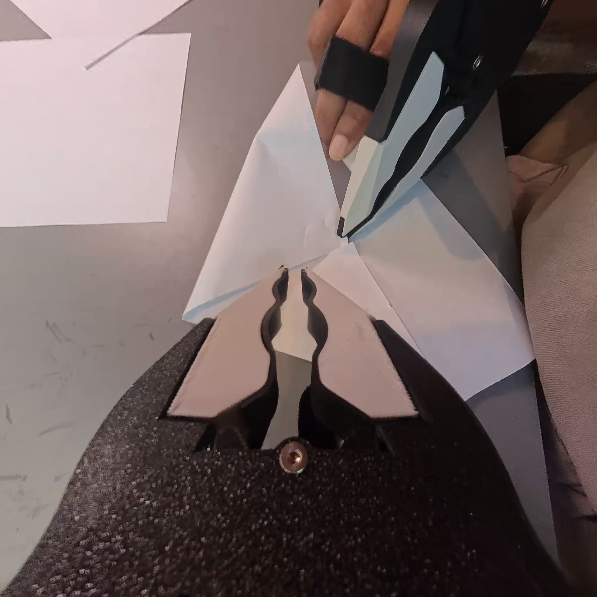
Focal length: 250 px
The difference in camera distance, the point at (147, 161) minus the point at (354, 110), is 2.8in.
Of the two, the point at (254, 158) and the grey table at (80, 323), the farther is the point at (254, 158).
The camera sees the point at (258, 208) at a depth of 8.1in.
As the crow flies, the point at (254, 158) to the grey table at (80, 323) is 7.4in.
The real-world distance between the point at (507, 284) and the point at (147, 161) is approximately 12.1in.
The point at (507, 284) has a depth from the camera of 7.1in.
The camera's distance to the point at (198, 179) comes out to 8.4in.
